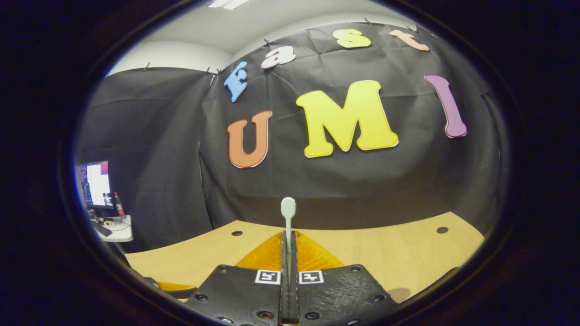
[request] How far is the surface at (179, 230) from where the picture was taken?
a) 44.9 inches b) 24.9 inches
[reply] b
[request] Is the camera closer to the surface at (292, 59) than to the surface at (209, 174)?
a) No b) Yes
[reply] b
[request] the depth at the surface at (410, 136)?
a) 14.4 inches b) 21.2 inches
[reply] a
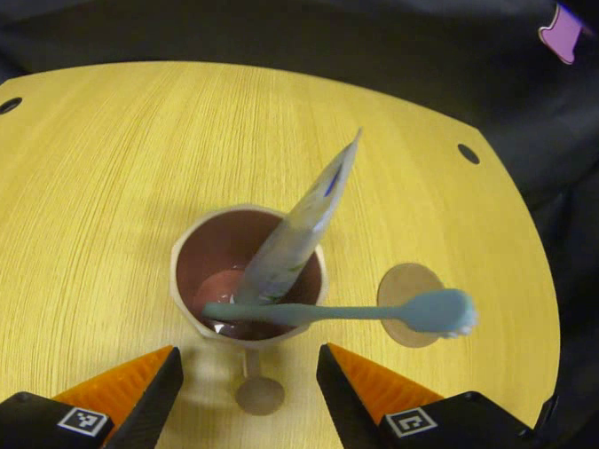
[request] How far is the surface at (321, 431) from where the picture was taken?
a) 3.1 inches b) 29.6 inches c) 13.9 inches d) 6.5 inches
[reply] d
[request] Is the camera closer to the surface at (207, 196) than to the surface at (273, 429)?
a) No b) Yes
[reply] a
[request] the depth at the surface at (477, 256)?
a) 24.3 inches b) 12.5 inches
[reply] b
